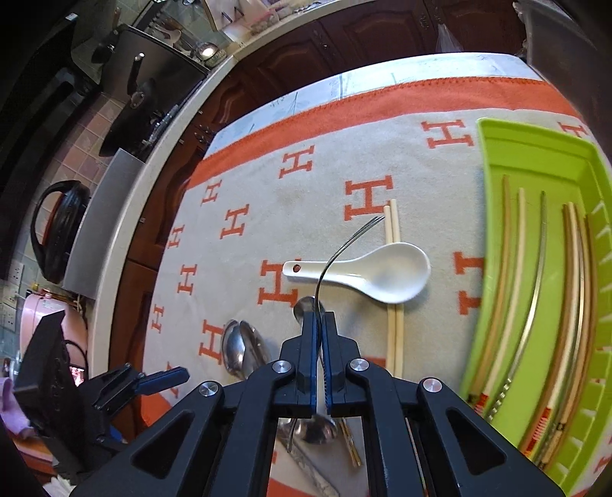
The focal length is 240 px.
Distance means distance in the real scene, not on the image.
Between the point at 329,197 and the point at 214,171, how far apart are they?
10.73 inches

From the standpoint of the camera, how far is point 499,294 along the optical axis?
0.115 meters

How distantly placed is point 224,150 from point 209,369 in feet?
1.232

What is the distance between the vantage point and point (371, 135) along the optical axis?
0.213 meters

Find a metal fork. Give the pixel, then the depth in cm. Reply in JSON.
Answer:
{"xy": [352, 239], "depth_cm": 18.3}

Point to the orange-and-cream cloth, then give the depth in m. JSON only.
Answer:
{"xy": [268, 183], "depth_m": 0.268}

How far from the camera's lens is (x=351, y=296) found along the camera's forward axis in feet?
0.550

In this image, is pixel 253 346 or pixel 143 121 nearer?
pixel 253 346

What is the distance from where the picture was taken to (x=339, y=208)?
0.658 feet

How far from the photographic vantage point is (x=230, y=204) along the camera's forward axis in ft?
0.970

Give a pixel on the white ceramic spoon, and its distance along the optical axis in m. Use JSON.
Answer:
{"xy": [367, 273], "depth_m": 0.163}

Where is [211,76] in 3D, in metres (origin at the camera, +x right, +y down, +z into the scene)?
(-0.349, -0.621, 0.541)

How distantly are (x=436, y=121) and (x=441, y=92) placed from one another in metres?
0.060

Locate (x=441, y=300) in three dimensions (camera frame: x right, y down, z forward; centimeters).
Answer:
(7.9, 2.3, 13.6)

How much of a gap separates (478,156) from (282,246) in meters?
0.196

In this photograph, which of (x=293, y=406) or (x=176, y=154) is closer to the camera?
(x=293, y=406)

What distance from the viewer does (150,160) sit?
1.342 feet

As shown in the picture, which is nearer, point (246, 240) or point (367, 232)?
point (367, 232)

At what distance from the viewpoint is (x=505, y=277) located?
0.115m

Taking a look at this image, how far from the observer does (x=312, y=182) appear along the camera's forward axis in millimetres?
229

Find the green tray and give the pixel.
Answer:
(536, 160)
